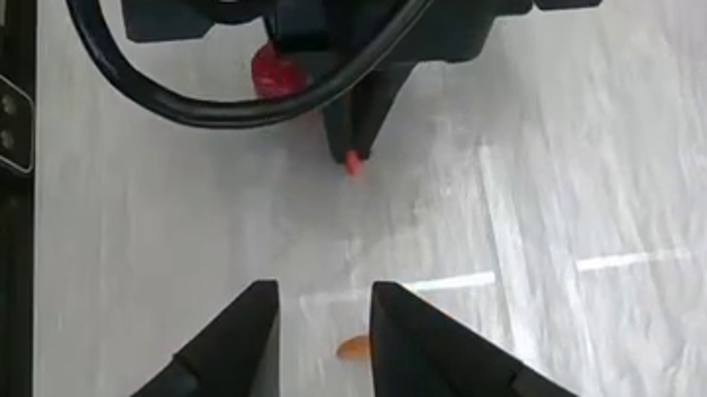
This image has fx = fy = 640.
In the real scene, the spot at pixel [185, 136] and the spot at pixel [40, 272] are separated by 0.096 m, point to point.
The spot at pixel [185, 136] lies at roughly 0.309 m from the camera.
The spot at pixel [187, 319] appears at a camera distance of 0.284 m.
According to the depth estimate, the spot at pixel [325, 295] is 0.289 m from the camera.
